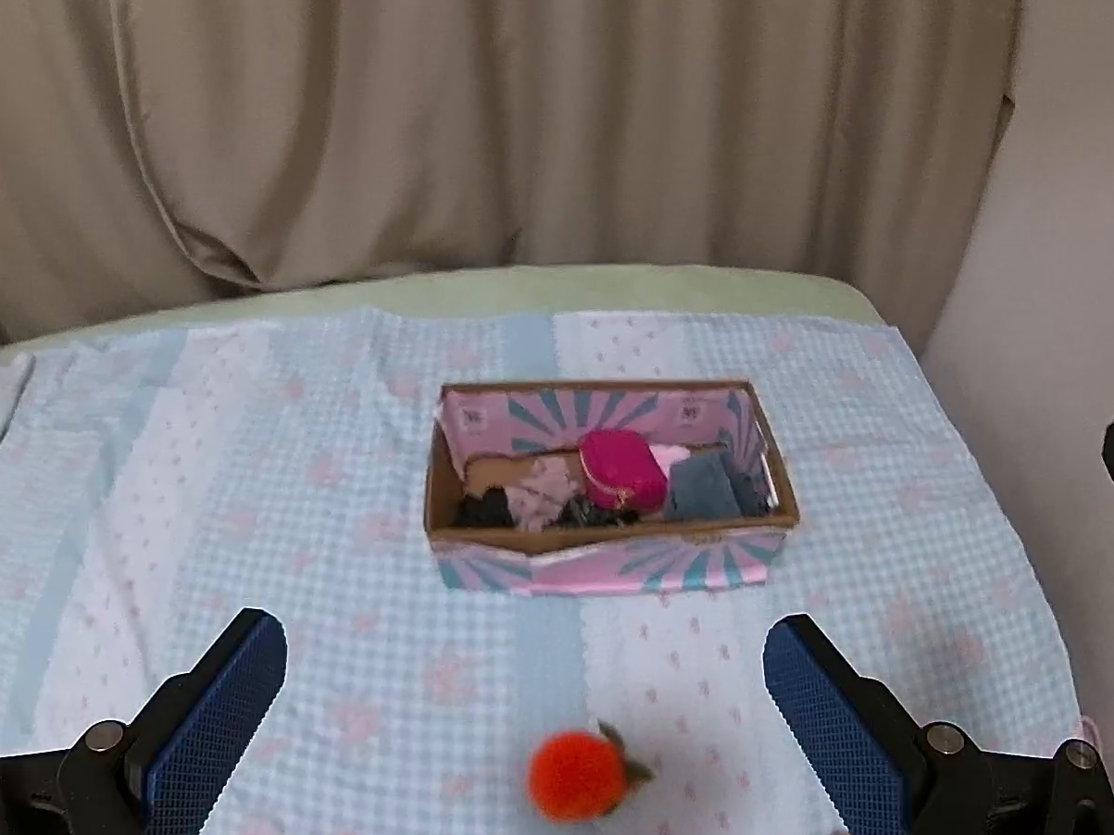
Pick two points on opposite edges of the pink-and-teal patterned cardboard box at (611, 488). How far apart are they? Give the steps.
Real size ≈ 20.5 cm
Edge pixels: (611, 381), (611, 593)
Size in the image = 593 - 381 = 212 px
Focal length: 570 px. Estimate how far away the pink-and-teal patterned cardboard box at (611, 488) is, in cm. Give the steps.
Distance from the camera = focal length * real size / size in the image = 570 * 20.5 / 212 = 55.1 cm
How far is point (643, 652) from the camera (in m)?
0.486
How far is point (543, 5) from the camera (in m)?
0.603
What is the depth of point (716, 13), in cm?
59.0
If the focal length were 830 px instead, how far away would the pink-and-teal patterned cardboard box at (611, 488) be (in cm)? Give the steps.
Distance from the camera = focal length * real size / size in the image = 830 * 20.5 / 212 = 80.3 cm
